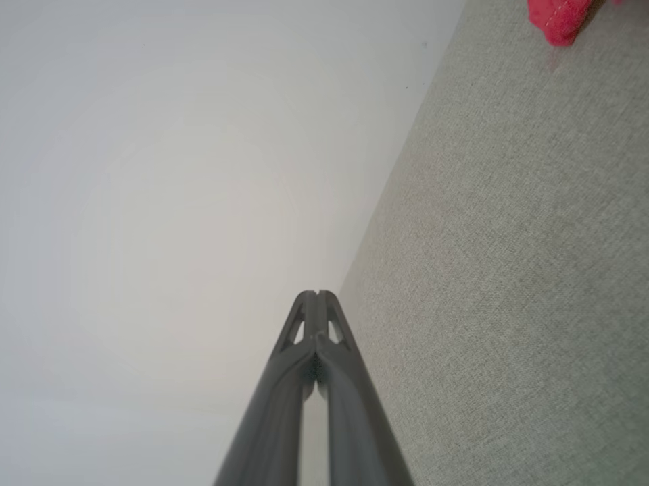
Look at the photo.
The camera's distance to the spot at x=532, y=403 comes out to 153 millimetres.
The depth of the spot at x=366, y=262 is 393 millimetres.
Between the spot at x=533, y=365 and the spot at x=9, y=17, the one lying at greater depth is the spot at x=9, y=17.
